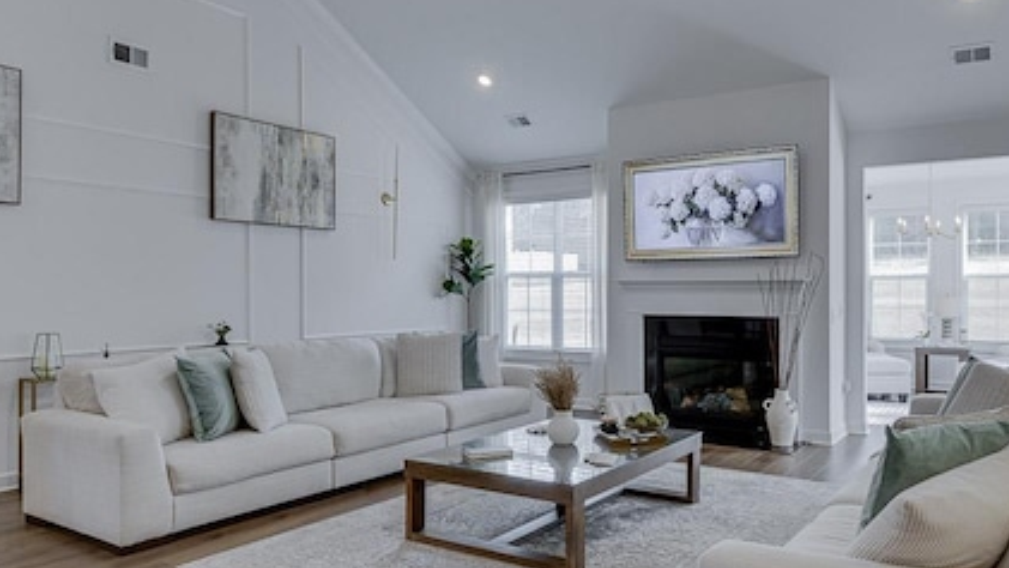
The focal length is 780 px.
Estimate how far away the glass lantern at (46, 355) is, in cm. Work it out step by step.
Opposite edges: (46, 331), (46, 381)
Physical size: about 29.7 cm
Size in the image = 381 - 331 = 50 px
Depth = focal length * physical size / size in the image = 780 * 29.7 / 50 = 463.3 cm
